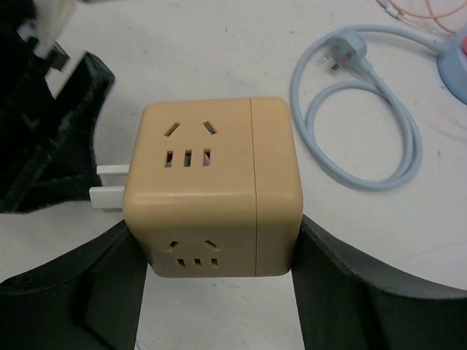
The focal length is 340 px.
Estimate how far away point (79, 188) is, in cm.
22.5
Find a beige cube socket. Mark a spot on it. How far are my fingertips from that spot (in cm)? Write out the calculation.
Where the fingertips would meet: at (219, 219), depth ≈ 14.9 cm
Beige cube socket: at (214, 196), depth ≈ 10.2 cm
Forward = object depth - fingertip depth = 10.2 - 14.9 = -4.7 cm
Right of the fingertips ≈ -0.1 cm
Down from the fingertips ≈ -1.2 cm
Total distance = √(forward² + right² + down²) = √((-4.7)² + (-0.1)² + (-1.2)²) = 4.9 cm
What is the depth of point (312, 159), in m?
0.33
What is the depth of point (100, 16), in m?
0.35
